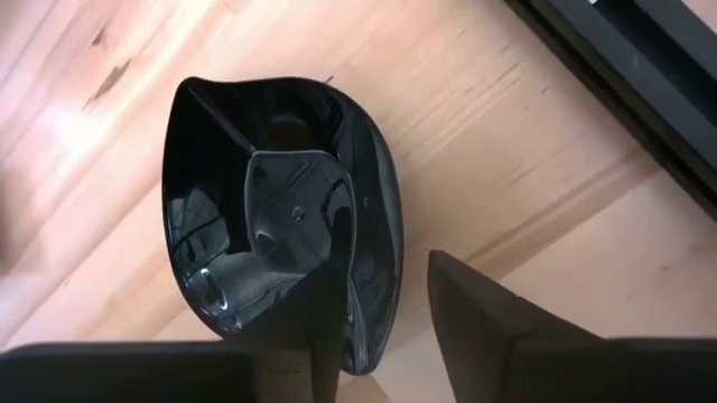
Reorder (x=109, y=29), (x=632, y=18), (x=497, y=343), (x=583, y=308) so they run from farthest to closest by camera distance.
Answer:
(x=109, y=29) → (x=583, y=308) → (x=632, y=18) → (x=497, y=343)

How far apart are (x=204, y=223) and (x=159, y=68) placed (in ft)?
0.241

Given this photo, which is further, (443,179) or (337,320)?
(443,179)

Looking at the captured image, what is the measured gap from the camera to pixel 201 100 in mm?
122

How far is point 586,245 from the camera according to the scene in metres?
0.110

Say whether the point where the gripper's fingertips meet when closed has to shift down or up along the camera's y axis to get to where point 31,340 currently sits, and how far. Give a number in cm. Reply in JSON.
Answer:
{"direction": "down", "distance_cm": 5.2}

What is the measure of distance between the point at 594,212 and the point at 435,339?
0.065 meters

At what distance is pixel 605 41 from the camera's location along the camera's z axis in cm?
8.9

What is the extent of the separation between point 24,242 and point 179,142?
13.0cm

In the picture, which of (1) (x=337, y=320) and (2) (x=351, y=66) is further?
(2) (x=351, y=66)

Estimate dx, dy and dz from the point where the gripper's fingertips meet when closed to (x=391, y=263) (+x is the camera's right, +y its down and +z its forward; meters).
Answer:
(0.000, -0.001, -0.001)

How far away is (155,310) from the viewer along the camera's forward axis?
0.527ft

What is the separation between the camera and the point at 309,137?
11.9 centimetres

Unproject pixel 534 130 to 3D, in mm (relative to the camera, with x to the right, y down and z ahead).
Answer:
(55, -23, 111)

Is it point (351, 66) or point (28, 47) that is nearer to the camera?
point (351, 66)

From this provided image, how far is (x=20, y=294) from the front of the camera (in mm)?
186

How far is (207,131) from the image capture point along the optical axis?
125 millimetres

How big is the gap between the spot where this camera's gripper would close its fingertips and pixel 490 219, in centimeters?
3.7

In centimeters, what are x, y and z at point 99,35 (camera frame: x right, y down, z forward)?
(-11.3, -7.5, 15.8)

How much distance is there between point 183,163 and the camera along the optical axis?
124 millimetres

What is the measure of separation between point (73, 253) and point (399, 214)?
6.42 inches

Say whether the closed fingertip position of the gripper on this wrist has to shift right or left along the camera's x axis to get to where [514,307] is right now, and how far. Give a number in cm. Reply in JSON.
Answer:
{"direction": "right", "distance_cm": 2.0}

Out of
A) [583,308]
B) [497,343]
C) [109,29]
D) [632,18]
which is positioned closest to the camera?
[497,343]

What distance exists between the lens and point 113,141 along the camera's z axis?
0.161 metres

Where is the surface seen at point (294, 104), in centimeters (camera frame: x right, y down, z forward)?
(-1.9, -3.1, 11.3)

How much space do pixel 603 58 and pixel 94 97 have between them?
19.4 centimetres

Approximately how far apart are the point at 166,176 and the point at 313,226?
53 mm
